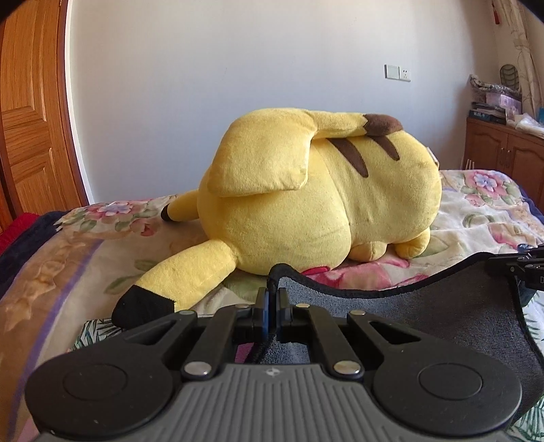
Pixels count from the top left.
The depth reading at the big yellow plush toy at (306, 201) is 0.311 metres.
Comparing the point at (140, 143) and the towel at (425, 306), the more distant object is the point at (140, 143).
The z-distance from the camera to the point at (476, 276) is 0.194 metres.
